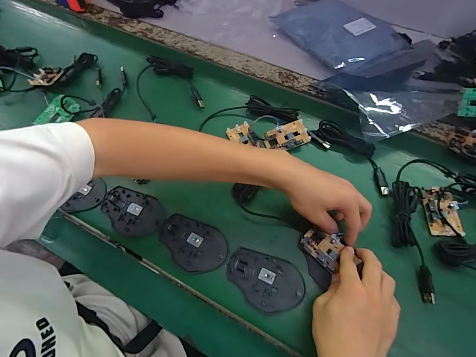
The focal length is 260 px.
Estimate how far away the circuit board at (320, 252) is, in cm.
37.7
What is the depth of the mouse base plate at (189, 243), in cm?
38.7
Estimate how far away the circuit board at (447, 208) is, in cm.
39.3
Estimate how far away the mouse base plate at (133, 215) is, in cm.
41.2
